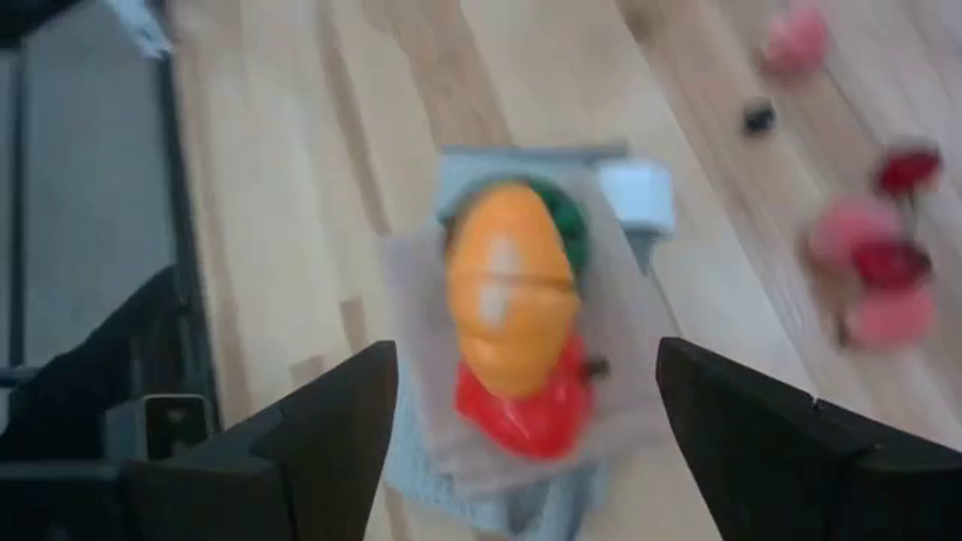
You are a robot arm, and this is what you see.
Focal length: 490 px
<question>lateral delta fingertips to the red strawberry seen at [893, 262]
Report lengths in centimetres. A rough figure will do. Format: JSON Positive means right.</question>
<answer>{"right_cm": 16}</answer>
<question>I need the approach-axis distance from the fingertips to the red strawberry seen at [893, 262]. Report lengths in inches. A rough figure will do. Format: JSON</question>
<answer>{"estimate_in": 4}</answer>
